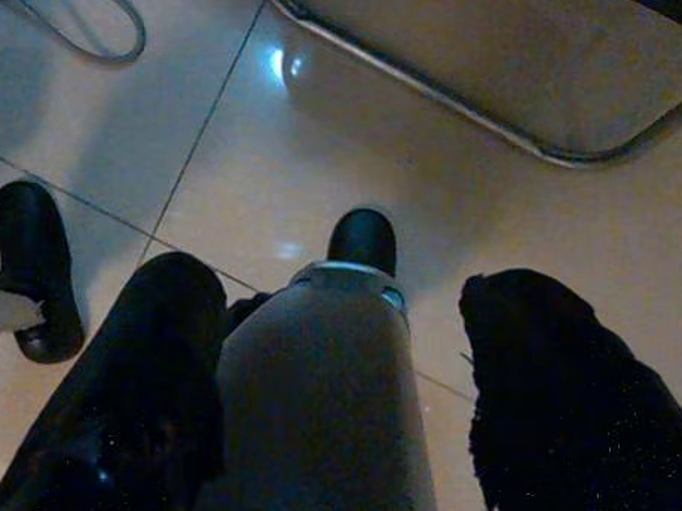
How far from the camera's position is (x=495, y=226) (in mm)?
590

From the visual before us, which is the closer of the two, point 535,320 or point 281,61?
point 535,320

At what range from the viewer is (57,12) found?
1.841 feet

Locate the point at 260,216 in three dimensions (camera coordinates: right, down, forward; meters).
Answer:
(-0.082, -0.040, 0.611)

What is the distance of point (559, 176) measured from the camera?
1.897 feet

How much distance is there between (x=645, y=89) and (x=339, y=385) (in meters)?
0.524

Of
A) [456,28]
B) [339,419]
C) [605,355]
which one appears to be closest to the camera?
[605,355]

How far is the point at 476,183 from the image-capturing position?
0.584 meters

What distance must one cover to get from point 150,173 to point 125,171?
0.085ft

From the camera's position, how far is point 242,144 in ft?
1.955

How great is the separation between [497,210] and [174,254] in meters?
0.524

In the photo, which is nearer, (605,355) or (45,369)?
(605,355)

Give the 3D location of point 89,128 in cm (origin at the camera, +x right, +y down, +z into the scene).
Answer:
(-25.2, -12.7, 58.3)

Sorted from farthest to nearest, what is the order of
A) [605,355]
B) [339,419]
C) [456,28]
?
[456,28], [339,419], [605,355]

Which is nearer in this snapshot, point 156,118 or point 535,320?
point 535,320

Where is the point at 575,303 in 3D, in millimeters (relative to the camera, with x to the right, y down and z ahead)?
(31, 6, 84)

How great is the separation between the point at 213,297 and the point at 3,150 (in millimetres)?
610

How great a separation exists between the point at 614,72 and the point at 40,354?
0.608 metres

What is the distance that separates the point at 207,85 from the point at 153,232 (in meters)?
0.162

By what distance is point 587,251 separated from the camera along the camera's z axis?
1.937 ft

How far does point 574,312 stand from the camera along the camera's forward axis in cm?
8.2

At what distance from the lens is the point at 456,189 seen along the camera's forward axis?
587 mm

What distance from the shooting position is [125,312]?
0.254 ft
